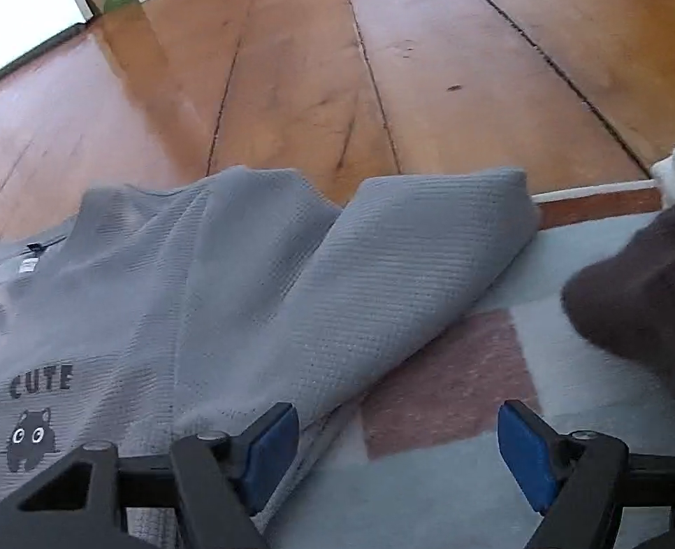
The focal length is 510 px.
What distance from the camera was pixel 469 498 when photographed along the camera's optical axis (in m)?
0.169

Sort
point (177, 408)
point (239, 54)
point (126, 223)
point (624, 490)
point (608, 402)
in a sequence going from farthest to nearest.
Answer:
point (239, 54), point (126, 223), point (177, 408), point (608, 402), point (624, 490)

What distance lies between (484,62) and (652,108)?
13.5 cm

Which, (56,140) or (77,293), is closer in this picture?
(77,293)

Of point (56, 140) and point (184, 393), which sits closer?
point (184, 393)

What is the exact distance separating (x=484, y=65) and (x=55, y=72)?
88.1 centimetres

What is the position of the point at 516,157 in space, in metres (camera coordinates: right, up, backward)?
(0.102, 0.068, -0.282)

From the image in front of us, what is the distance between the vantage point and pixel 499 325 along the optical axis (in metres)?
0.208

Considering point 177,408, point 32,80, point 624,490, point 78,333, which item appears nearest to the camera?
point 624,490

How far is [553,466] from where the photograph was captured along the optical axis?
85mm

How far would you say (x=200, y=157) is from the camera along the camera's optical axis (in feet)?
1.301

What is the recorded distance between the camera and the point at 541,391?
18.4 cm

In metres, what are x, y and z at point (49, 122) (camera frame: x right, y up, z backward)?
(-0.419, 0.220, -0.648)

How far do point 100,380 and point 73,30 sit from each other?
1255mm

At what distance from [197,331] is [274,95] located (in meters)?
0.257

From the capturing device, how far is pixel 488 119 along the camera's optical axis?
1.025 feet

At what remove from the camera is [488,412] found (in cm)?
18.7

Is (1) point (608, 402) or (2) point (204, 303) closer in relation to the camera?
(1) point (608, 402)

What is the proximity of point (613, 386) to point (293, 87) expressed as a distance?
0.353m

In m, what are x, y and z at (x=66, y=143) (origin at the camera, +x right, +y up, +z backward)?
(-0.327, 0.158, -0.550)

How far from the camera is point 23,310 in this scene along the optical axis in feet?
1.016

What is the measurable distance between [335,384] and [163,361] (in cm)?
9.1

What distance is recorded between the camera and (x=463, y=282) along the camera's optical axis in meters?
0.212
